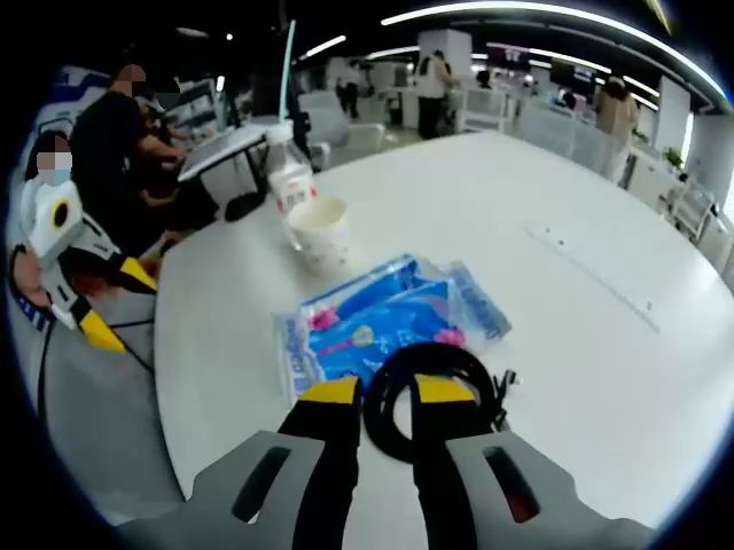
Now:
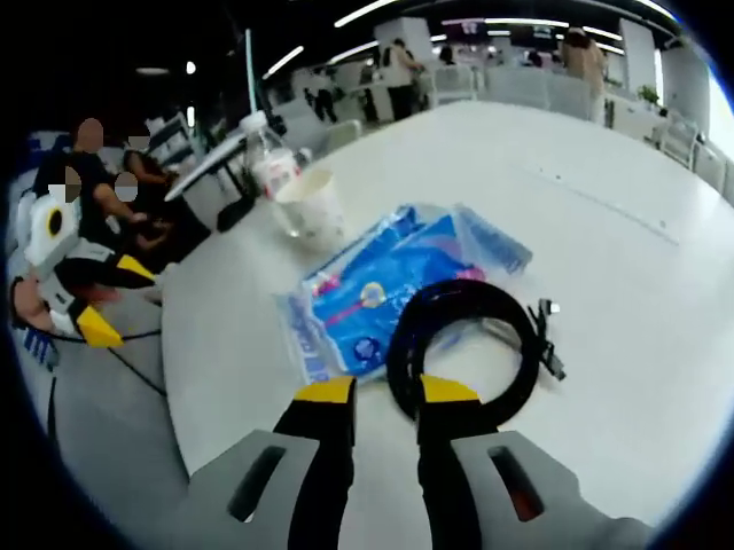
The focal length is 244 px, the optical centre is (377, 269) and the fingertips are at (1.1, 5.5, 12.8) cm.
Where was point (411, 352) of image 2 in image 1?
[386, 391]
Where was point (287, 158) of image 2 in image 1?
[305, 177]
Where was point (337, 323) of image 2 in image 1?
[327, 355]
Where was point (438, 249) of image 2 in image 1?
[429, 306]
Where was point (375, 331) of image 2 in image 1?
[359, 368]
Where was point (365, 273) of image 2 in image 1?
[360, 316]
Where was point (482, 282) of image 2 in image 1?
[459, 347]
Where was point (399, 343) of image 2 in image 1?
[378, 384]
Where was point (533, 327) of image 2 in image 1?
[494, 393]
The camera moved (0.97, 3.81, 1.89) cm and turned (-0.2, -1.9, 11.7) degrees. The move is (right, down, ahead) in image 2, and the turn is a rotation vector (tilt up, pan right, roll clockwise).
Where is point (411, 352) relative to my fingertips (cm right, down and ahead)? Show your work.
Match in image 1: (386, 391)
Lens distortion: too large to triangulate
Estimated depth ~ 15.4 cm
Right of the camera ~ 2.2 cm
Down from the camera ~ 5.5 cm
Offset = (right, down, depth) - fingertips = (2.2, 5.5, 15.4) - (1.1, 5.5, 12.8) = (1.1, 0.0, 2.6) cm
Between the fingers? no
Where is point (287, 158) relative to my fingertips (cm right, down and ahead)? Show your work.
Match in image 1: (305, 177)
Lens distortion: too large to triangulate
Estimated depth ~ 25.5 cm
Right of the camera ~ -10.8 cm
Down from the camera ~ -13.3 cm
Offset = (right, down, depth) - fingertips = (-10.8, -13.3, 25.5) - (1.1, 5.5, 12.8) = (-11.9, -18.8, 12.7) cm
Between the fingers? no
